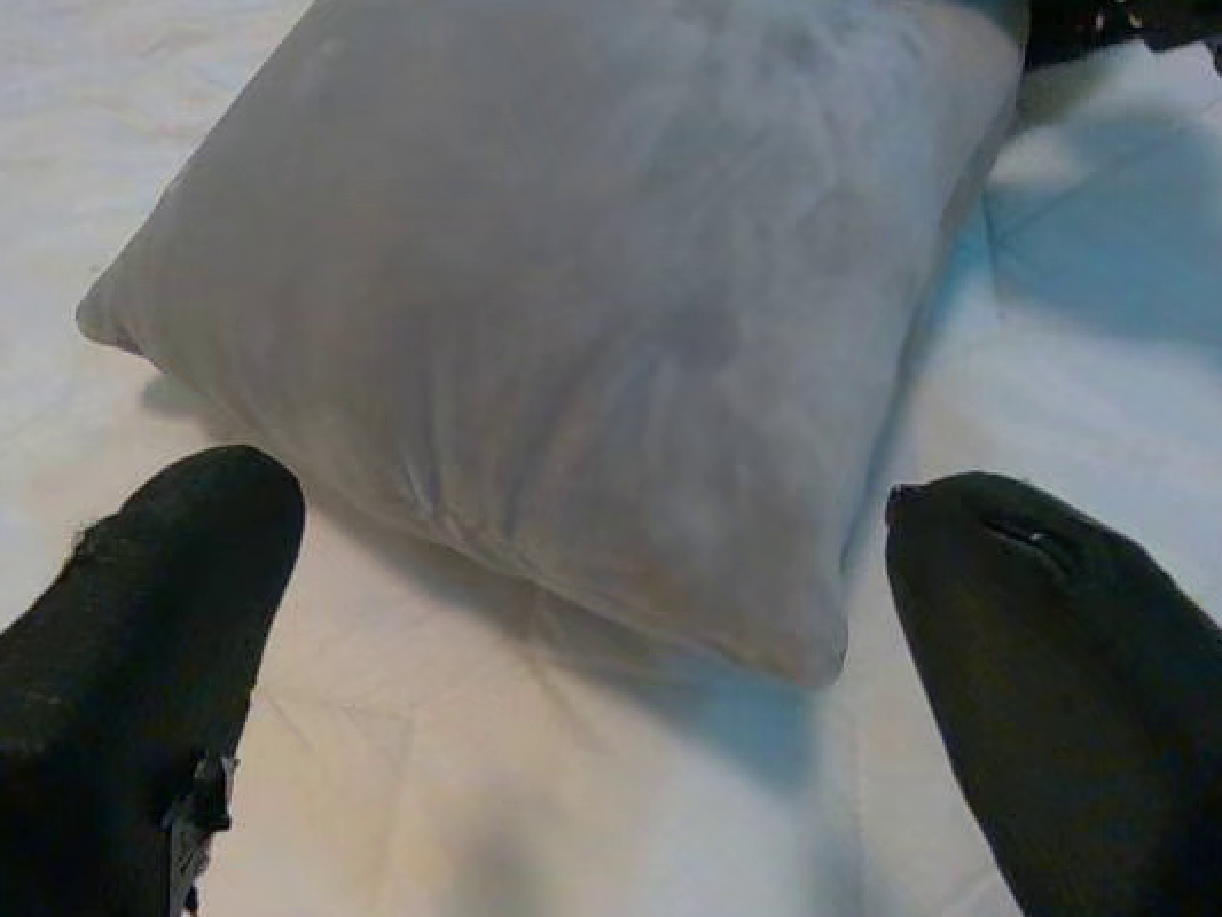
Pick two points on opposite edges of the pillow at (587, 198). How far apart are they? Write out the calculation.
Actual span: about 17.6 cm
Edge pixels: (253, 82), (915, 312)
Span in pixels = sqrt((915 - 253)^2 + (312 - 82)^2) = 701 px
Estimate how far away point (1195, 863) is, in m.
0.06
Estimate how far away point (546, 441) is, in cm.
19.0
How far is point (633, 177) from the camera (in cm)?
18.9
